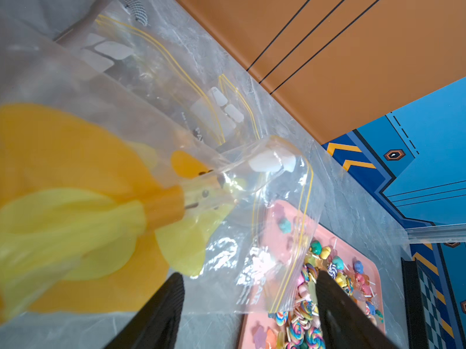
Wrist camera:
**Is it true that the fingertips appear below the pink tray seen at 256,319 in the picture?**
No.

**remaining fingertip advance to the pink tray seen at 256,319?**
Approximately 8.2 centimetres.

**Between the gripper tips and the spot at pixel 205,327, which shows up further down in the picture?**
The spot at pixel 205,327.

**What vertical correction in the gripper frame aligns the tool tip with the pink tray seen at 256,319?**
Down by 18.4 centimetres.

